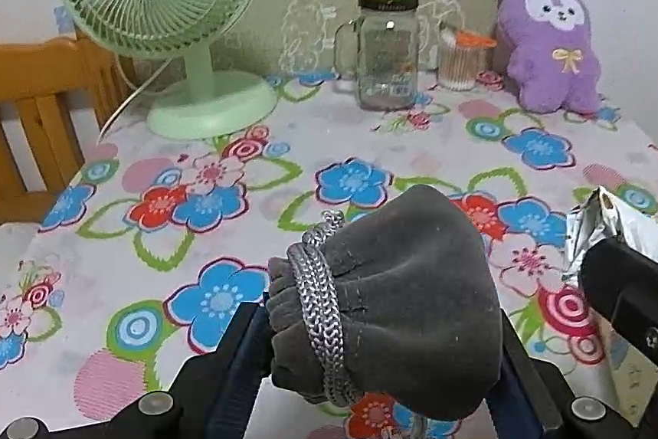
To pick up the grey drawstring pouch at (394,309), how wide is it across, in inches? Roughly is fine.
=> 2 in
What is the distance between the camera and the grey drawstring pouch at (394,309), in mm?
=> 99 mm
